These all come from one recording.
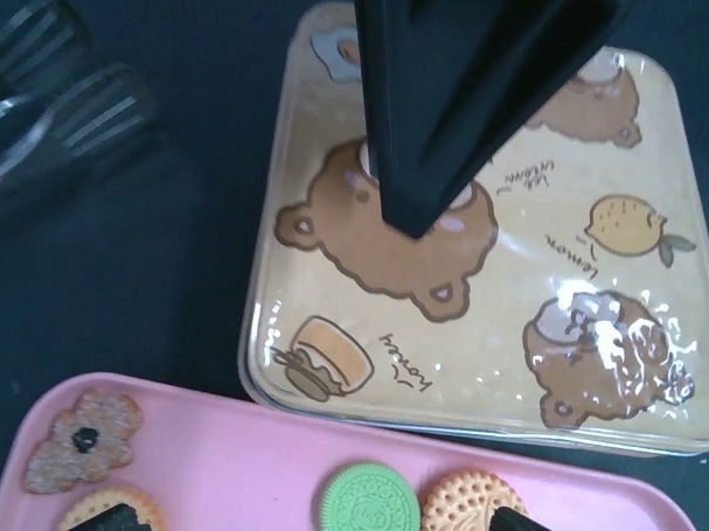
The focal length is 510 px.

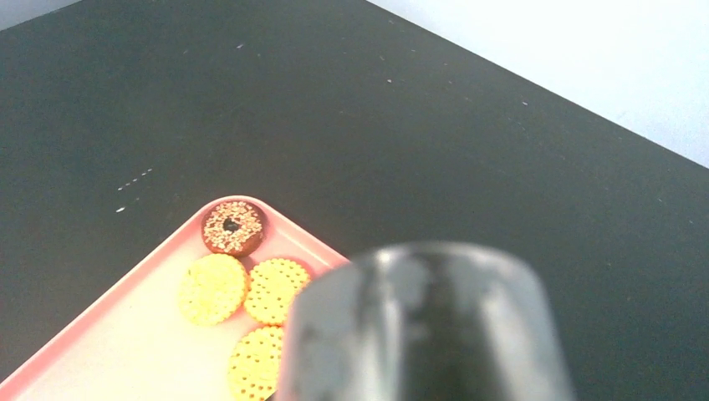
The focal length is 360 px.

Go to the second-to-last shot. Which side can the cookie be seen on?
Left

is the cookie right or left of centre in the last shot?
Left

